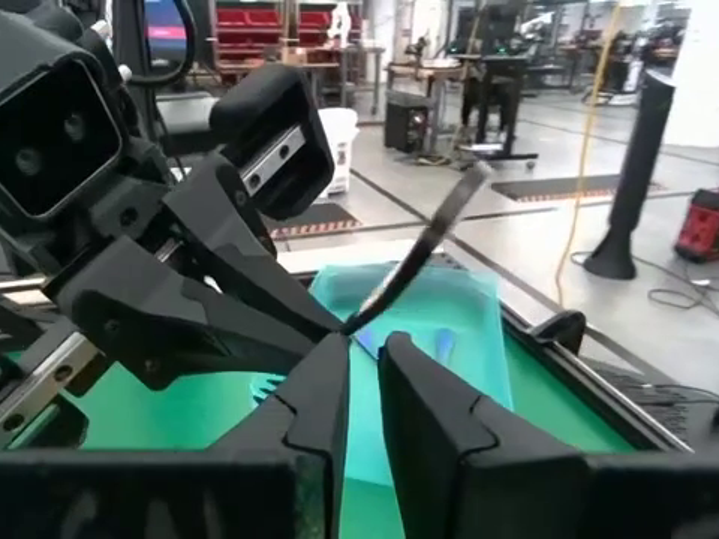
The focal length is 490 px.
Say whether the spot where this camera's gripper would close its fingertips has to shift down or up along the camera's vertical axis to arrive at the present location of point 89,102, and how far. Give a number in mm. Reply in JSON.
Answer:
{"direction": "up", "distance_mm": 75}

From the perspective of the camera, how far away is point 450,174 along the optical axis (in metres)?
4.322

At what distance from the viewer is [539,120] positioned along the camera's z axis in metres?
5.472

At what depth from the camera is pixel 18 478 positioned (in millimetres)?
33

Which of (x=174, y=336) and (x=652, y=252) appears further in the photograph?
(x=652, y=252)

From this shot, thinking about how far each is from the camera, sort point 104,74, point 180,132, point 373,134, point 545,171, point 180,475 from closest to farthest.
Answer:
point 180,475 → point 104,74 → point 180,132 → point 545,171 → point 373,134

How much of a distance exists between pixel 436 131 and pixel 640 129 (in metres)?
2.498

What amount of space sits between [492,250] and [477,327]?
2.502 m

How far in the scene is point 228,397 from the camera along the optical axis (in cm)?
43.8

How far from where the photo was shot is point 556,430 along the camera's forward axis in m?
0.428

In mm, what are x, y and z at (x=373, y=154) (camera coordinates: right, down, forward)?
(131, -1128, 4826)

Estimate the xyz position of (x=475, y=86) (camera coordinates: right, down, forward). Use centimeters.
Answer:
(102.8, -164.0, 444.4)

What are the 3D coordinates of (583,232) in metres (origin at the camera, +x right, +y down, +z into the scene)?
(1.421, -0.233, 3.226)

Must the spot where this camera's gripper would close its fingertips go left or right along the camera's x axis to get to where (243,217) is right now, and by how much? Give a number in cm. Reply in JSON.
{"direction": "left", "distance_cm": 4.5}

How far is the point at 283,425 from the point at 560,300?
8.461 ft

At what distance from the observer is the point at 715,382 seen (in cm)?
193.7

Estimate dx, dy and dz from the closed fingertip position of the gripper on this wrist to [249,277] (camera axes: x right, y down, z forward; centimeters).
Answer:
(-3.8, -1.6, 5.3)

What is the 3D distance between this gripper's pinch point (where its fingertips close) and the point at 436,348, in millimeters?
423

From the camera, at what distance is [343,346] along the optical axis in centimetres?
9.7

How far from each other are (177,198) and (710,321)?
2749 mm

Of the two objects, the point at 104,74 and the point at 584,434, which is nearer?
the point at 104,74

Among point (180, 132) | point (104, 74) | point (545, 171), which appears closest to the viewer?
point (104, 74)

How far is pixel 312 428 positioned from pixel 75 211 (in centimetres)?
14.6

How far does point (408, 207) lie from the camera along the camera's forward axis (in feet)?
11.625

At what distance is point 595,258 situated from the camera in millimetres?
2749

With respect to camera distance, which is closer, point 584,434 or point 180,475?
point 180,475

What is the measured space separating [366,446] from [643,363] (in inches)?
78.90
